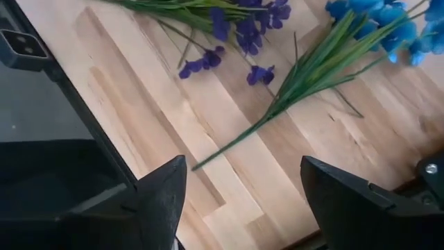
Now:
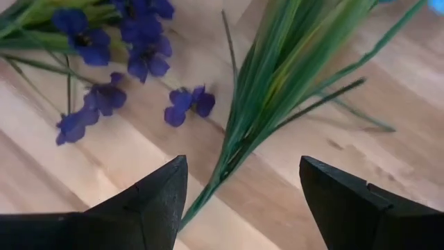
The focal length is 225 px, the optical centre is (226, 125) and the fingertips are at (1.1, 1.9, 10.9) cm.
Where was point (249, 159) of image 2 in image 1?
[282, 114]
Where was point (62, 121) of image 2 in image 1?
[185, 65]
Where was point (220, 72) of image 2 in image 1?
[281, 63]
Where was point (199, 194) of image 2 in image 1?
[247, 128]
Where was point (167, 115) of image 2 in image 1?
[249, 77]
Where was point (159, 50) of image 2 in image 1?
[255, 42]
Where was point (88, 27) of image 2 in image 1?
[222, 18]
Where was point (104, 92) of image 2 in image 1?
[210, 55]
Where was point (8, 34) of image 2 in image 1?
[173, 8]
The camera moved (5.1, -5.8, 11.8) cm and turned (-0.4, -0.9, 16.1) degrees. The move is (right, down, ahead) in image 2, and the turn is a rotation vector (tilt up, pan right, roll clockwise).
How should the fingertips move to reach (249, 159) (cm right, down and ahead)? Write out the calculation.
Match in image 1: (282, 114)
Lens distortion: small
With the camera's turn undone = (282, 114) rotated by (0.4, 0.9, -16.1) degrees = (280, 97)
Parallax in y = 97 - 159 = -62 px
Pixels from centre = 97 - 125 = -28 px
Depth = (focal length × move down - pixels from centre × move ahead) / parallax = (225 × (-5.8) - (-28) × 11.8) / (-62) = (-1305 - (-330.4)) / (-62) = -974.6 / (-62) = 15.7 cm
Right of the camera = (x - centre x) × depth / focal length = (249 - 226) × 15.7 / 225 = 1.6 cm
Down from the camera = (y - centre y) × depth / focal length = (159 - 125) × 15.7 / 225 = 2.4 cm
From the fingertips = (right, down, depth) - fingertips = (1.6, 2.4, 15.7) - (1.1, 1.9, 10.9) = (0.5, 0.5, 4.8) cm
Between the fingers? no
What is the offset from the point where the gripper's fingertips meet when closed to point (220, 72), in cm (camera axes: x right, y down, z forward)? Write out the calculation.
Match in image 1: (281, 63)
Lens distortion: small
With the camera's turn undone = (281, 63) rotated by (0.4, 0.9, -16.1) degrees = (265, 48)
Parallax in x = 265 - 220 = 45 px
Pixels from centre = 265 - 226 = 39 px
Depth = (focal length × move right - pixels from centre × move ahead) / parallax = (225 × 5.1 - 39 × 11.8) / 45 = (1147.5 - 460.2) / 45 = 687.3 / 45 = 15.3 cm
Right of the camera = (x - centre x) × depth / focal length = (220 - 226) × 15.3 / 225 = -0.4 cm
Down from the camera = (y - centre y) × depth / focal length = (72 - 125) × 15.3 / 225 = -3.6 cm
From the fingertips = (right, down, depth) - fingertips = (-0.4, -3.6, 15.3) - (1.1, 1.9, 10.9) = (-1.5, -5.5, 4.4) cm
Between the fingers? no
